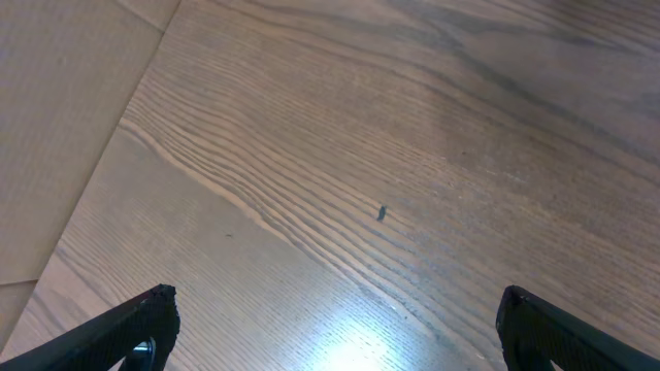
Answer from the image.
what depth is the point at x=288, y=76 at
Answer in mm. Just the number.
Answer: 372
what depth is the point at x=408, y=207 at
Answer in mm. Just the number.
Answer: 313
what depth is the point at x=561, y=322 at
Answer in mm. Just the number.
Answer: 72
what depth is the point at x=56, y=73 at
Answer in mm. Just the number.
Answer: 355
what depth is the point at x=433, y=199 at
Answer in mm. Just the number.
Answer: 307
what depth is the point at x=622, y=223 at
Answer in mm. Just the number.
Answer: 261
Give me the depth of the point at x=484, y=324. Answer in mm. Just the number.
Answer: 281
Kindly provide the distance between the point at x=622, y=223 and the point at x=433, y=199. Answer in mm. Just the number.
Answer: 145
